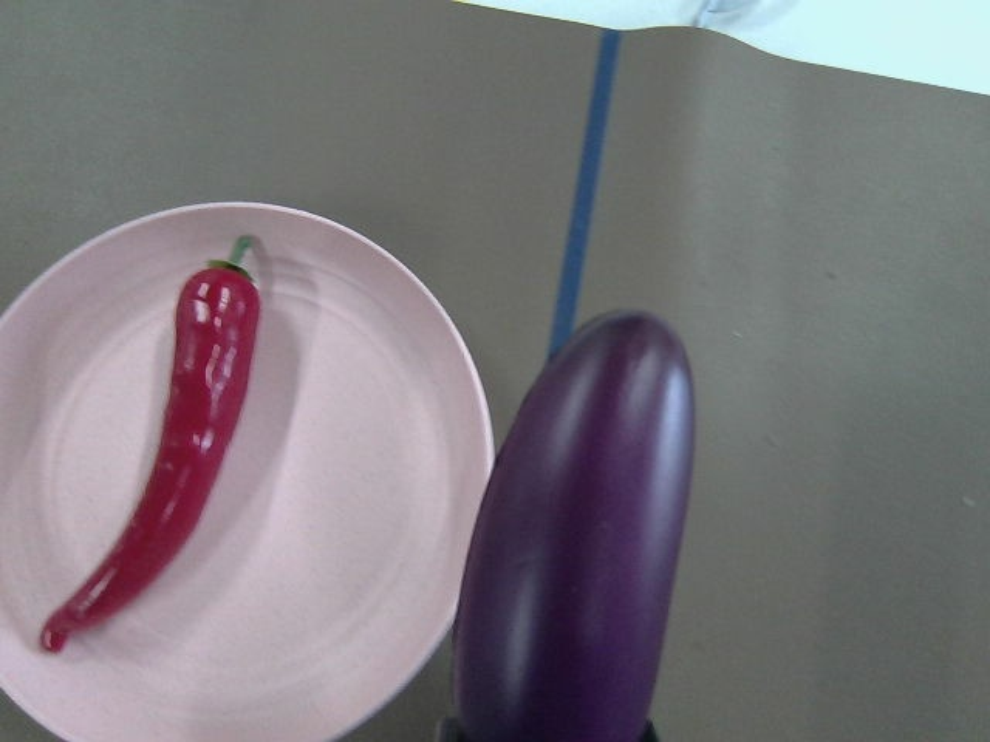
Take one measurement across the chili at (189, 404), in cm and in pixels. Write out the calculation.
Real size ≈ 17.6 cm
Edge pixels: (100, 625), (257, 240)
Size in the image = √((257 − 100)² + (625 − 240)²) = 416 px
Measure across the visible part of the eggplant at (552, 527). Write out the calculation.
Real size ≈ 3.7 cm
Edge pixels: (479, 518), (679, 545)
Size in the image = √((679 − 479)² + (545 − 518)²) = 202 px
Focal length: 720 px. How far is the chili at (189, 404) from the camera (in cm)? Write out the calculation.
Depth = focal length × real size ÷ size in the image = 720 × 17.6 ÷ 416 = 30.5 cm
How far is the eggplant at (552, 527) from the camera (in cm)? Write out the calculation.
Depth = focal length × real size ÷ size in the image = 720 × 3.7 ÷ 202 = 13.2 cm
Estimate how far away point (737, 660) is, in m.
0.298
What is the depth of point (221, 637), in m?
0.298
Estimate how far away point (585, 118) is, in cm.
36.4
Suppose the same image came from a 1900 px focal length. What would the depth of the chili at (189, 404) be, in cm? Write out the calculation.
Depth = focal length × real size ÷ size in the image = 1900 × 17.6 ÷ 416 = 80.4 cm
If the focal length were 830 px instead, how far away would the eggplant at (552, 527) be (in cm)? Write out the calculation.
Depth = focal length × real size ÷ size in the image = 830 × 3.7 ÷ 202 = 15.2 cm
